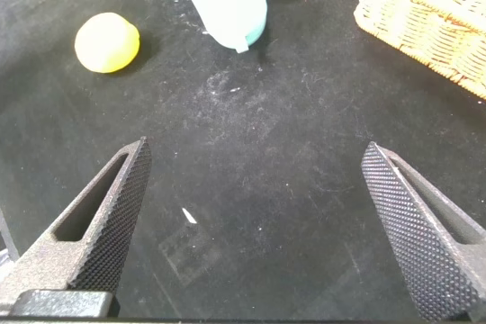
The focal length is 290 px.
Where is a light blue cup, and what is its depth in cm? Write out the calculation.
Position in the image: (233, 18)
Edges: (205, 26), (265, 26)
Span in the image = 265 - 205 = 60 px
Physical span ≈ 6.8 cm
Distance = focal length * physical span / span in the image = 290 * 6.8 / 60 = 32.9 cm
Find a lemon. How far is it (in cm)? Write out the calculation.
Position in the image: (107, 40)
Edges: (84, 66), (128, 22)
Span in the image = sqrt((128 - 84)^2 + (66 - 22)^2) = 62 px
Physical span ≈ 7.9 cm
Distance = focal length * physical span / span in the image = 290 * 7.9 / 62 = 37.0 cm
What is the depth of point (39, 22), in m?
0.483
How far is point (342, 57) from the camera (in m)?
0.309
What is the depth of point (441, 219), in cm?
8.6
